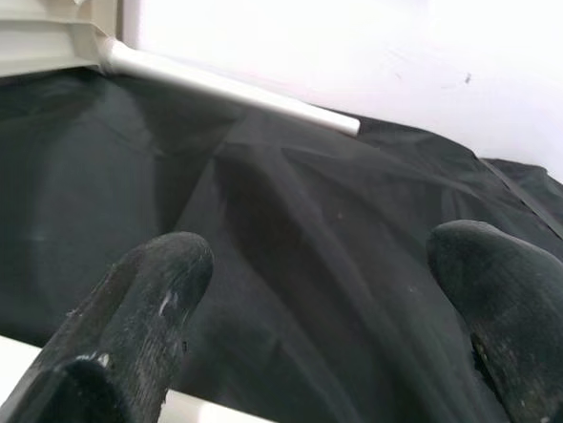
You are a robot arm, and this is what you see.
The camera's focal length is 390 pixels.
[request] From this vantage point, how far off is point <320, 338> in cm? No need to be exact. Number only.
[reply] 16
[request] Find the depth of point <150, 212>. I need it in cm. No need to be exact. Number only.
[reply] 22
[request] Tell me the distance from the camera to point <372, 344>. I need it in cm. No need to be exact. Number only.
[reply] 16
[request] Compute the depth of point <558, 308> in camera coordinates. I need it in cm. No need to be exact. Number only.
[reply] 6
